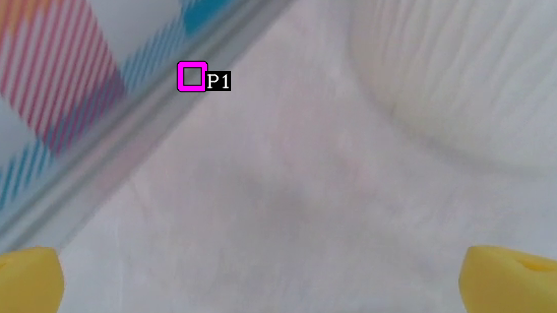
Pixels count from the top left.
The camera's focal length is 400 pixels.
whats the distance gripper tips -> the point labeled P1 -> 0.263 meters
